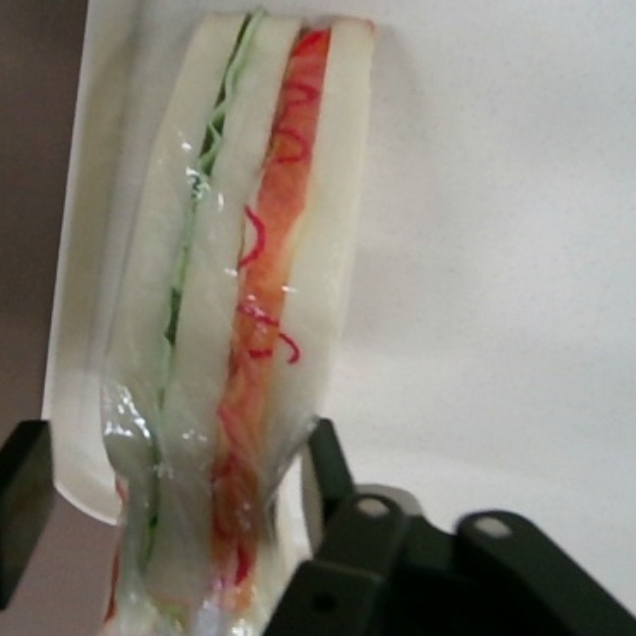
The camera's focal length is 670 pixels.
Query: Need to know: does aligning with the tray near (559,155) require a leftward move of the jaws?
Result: no
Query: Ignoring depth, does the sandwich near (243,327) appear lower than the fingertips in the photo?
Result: no
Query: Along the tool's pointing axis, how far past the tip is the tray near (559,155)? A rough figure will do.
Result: 3cm
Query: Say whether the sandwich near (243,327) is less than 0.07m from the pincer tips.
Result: yes
